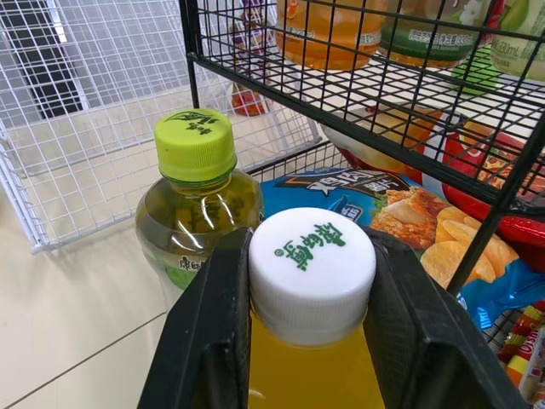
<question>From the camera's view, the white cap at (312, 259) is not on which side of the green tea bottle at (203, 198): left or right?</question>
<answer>left</answer>
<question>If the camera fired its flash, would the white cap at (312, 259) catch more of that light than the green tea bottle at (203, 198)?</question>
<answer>yes</answer>
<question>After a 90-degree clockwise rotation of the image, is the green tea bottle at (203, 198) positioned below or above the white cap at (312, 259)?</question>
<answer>above</answer>
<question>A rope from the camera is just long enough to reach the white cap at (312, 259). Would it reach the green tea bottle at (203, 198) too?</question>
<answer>no</answer>
